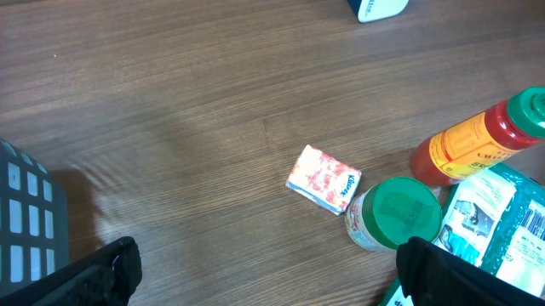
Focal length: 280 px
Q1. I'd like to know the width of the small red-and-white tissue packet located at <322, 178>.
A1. 7.3 cm.

